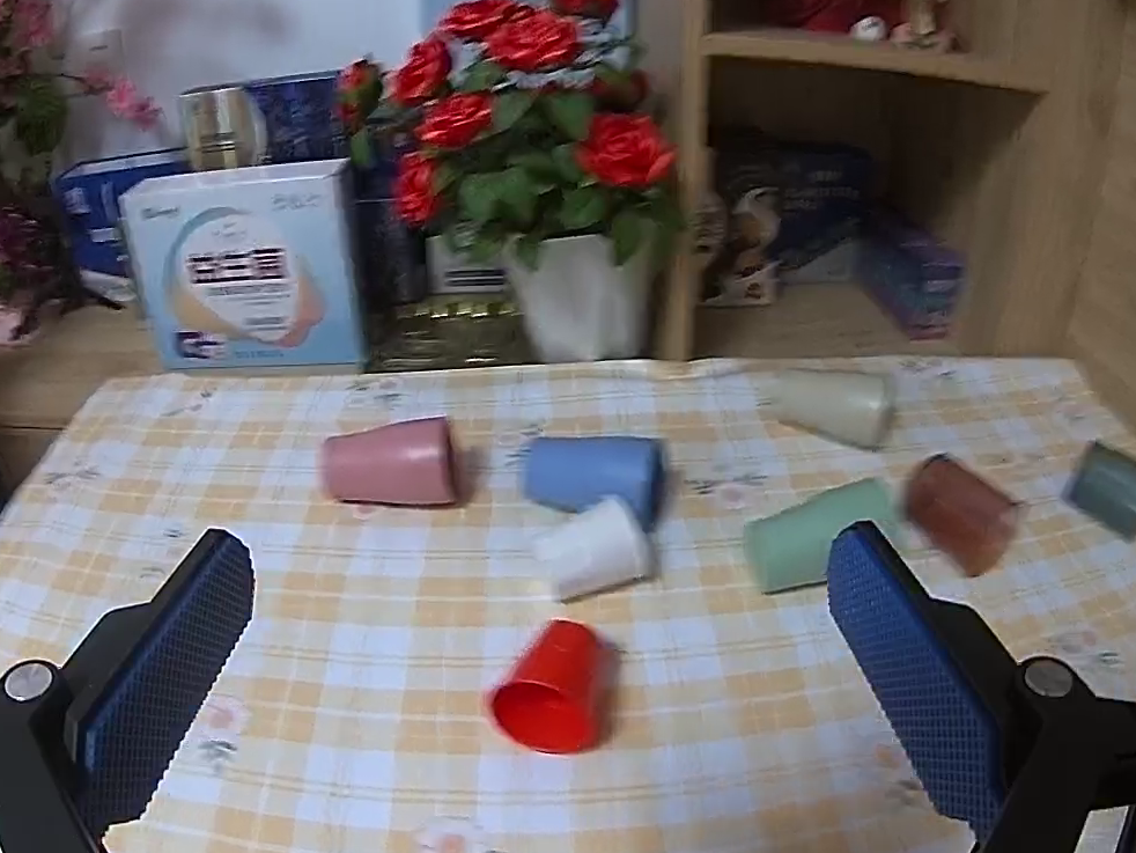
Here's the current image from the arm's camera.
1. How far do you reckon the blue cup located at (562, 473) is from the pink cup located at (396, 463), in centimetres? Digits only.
13.0
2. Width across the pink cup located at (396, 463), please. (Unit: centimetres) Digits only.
6.5
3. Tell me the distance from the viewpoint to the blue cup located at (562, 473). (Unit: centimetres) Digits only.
53.7
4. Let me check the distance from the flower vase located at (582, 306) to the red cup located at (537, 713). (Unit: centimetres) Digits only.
42.3
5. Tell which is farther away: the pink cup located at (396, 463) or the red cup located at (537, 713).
pink cup
